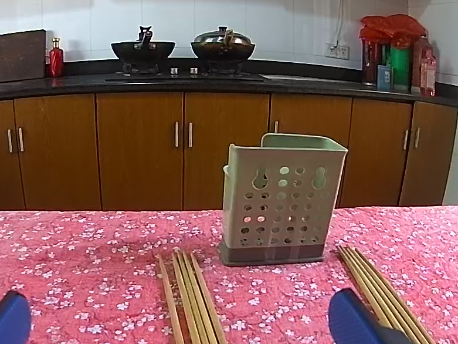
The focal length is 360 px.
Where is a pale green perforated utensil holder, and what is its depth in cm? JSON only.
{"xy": [282, 186], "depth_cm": 38.0}
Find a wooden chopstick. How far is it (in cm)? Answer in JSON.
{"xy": [169, 292], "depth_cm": 35.5}
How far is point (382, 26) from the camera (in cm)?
176.1
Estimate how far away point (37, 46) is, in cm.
183.4
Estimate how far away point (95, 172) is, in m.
1.591
